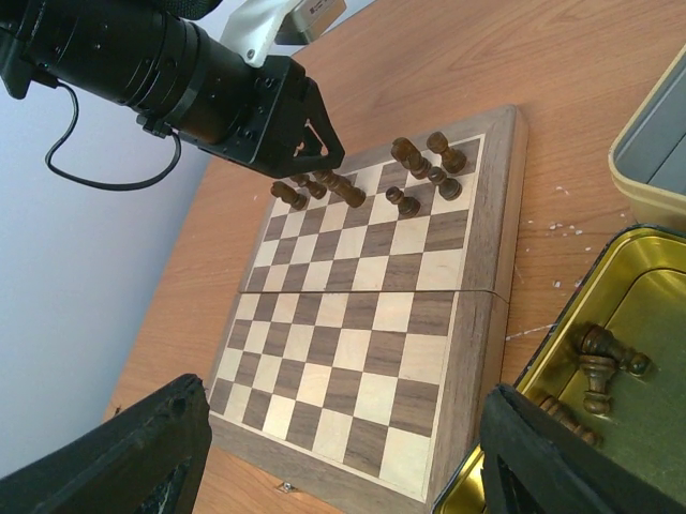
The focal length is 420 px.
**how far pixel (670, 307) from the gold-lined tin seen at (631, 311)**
0.016 m

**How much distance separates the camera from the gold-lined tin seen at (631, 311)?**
0.214 m

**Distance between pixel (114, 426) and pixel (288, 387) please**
0.281 m

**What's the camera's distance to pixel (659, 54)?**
0.263 m

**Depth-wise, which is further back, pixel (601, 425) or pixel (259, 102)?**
pixel (259, 102)

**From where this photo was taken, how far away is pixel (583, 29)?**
0.311 m

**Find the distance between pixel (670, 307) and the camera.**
0.204 m

